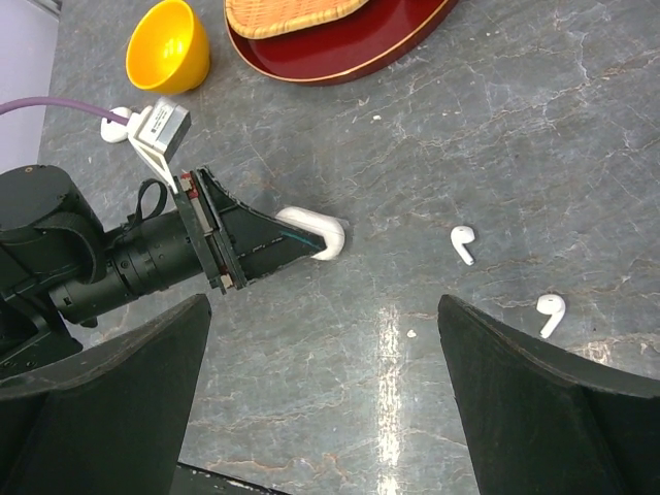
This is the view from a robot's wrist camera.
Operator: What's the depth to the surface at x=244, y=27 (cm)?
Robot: 44.0
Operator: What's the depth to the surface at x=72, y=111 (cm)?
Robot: 64.0
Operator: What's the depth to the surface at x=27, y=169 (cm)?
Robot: 25.0
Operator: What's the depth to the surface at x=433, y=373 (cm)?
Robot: 32.3
